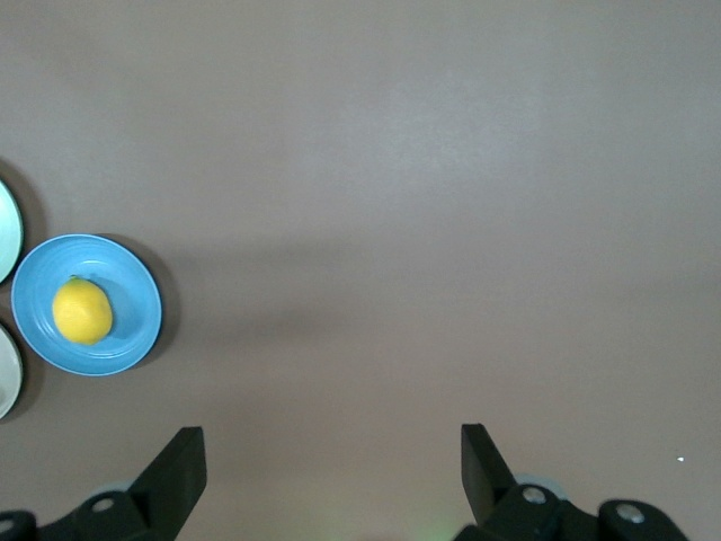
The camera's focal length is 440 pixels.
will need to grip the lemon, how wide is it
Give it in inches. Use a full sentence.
Width-wise, the lemon comes in at 3.2in.

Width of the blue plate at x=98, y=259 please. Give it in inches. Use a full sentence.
Edge to edge, the blue plate at x=98, y=259 spans 7.7in.

